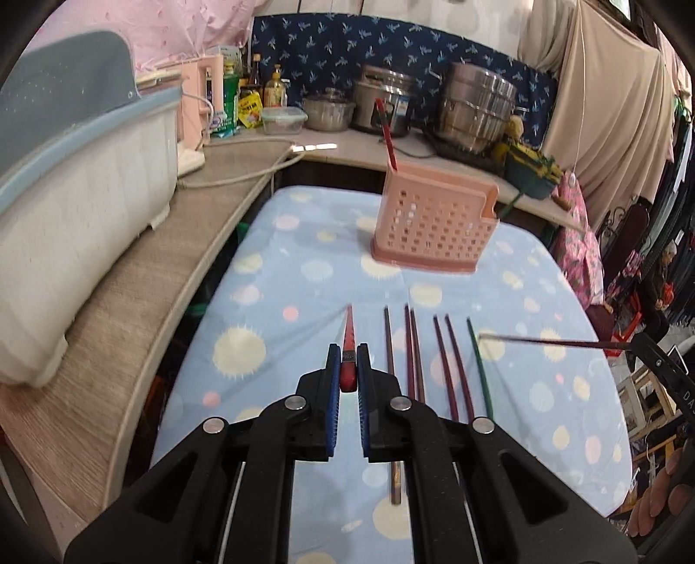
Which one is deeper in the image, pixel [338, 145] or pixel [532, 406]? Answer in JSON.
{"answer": "pixel [338, 145]"}
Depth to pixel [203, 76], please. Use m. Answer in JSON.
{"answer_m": 0.41}
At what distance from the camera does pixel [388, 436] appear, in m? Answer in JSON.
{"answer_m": 0.06}
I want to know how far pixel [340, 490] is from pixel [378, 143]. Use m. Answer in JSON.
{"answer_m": 0.89}
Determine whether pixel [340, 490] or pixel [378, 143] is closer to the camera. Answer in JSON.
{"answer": "pixel [340, 490]"}
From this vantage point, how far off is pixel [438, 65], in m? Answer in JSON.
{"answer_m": 0.83}
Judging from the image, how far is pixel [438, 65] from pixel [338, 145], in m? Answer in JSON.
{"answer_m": 0.70}
